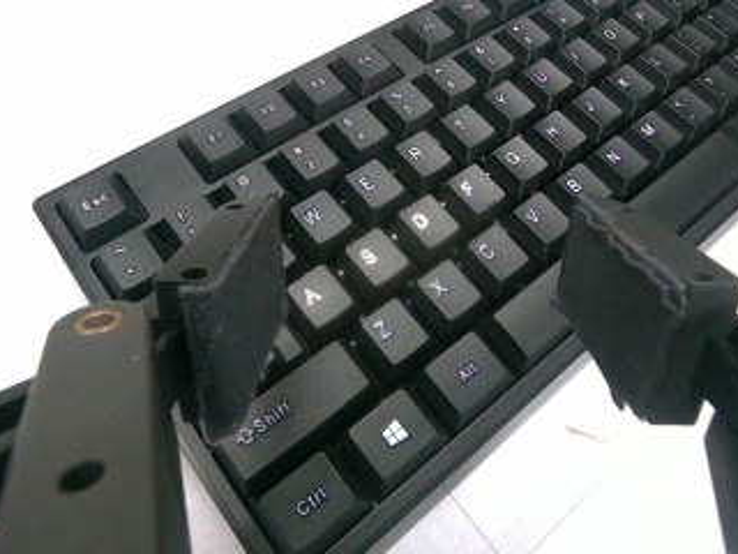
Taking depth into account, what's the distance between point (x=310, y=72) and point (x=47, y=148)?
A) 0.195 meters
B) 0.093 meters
B
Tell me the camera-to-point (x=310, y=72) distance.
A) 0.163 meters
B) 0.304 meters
A
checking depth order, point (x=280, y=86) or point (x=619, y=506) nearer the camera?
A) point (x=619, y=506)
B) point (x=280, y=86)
A
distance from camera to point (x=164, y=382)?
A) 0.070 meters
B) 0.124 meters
A
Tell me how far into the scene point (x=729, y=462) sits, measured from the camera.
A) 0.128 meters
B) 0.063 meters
B
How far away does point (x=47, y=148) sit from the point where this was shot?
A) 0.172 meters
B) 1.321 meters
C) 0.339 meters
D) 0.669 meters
A
